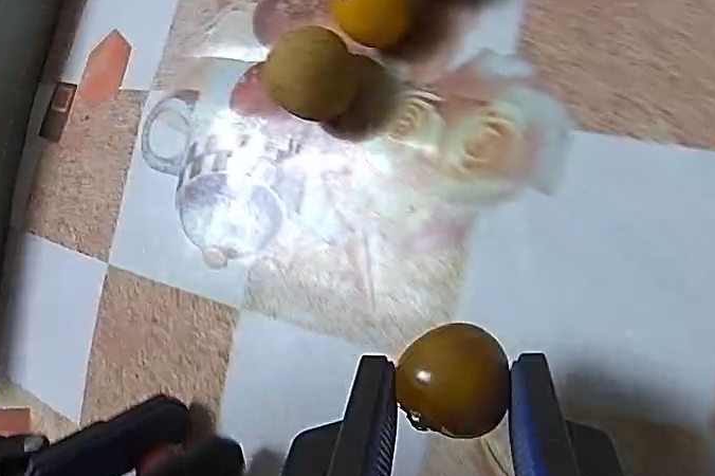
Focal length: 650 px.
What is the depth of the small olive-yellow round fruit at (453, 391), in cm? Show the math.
Physical span ~ 2.1 cm
Edge pixels: (453, 324), (453, 436)
Span in the image = 436 - 324 = 112 px
Depth = focal length * physical span / span in the image = 650 * 2.1 / 112 = 12.2 cm
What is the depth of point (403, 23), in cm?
17.0
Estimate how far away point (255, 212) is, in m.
0.188
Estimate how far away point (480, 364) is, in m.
0.117
